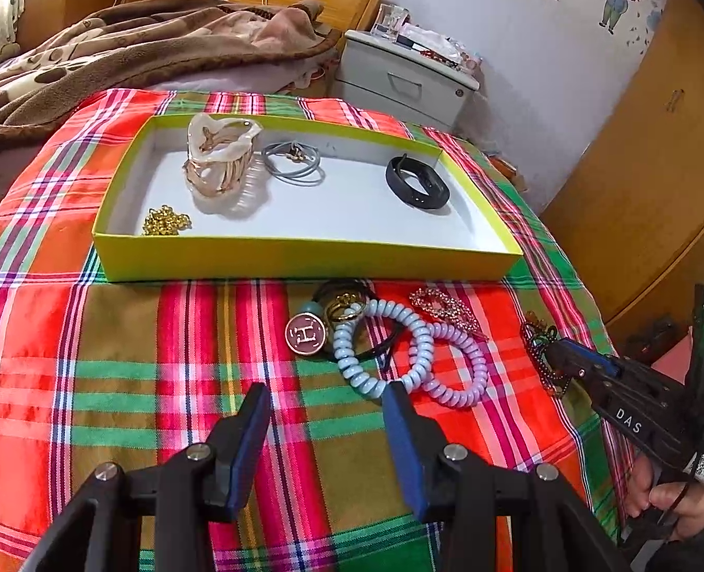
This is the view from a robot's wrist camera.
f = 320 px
I'd like to know the distance between the surface at (563, 432) and the plaid cloth near (121, 366). Answer in centimeters. Roughly is fine. 27
how far away is the plaid cloth near (121, 366) from the camera in this shot
Answer in centimeters. Roughly is fine. 11
Give the depth of the surface at (181, 212) relative to the camera. Answer in centimeters. Roughly is fine. 18
What's farther from the viewpoint: the surface at (540, 365) or the surface at (199, 321)? surface at (540, 365)
For this image, determine the depth of the surface at (500, 75). Answer in centimeters. Roughly is fine. 101
Relative to the camera, is the surface at (563, 432) nearer than the surface at (116, 446)? no
Say the depth of the surface at (581, 429). Answer in centimeters. Roughly is fine. 18
